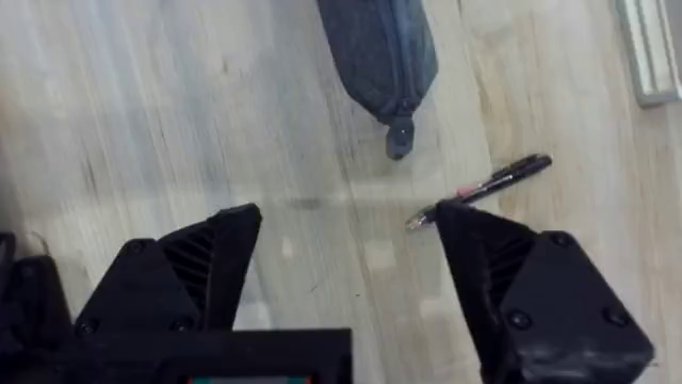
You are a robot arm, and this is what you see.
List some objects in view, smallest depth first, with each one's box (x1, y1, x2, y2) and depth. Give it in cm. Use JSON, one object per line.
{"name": "dark blue pencil case", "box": [318, 0, 438, 160], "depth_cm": 26.0}
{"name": "black pen", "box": [406, 154, 552, 229], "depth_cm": 34.8}

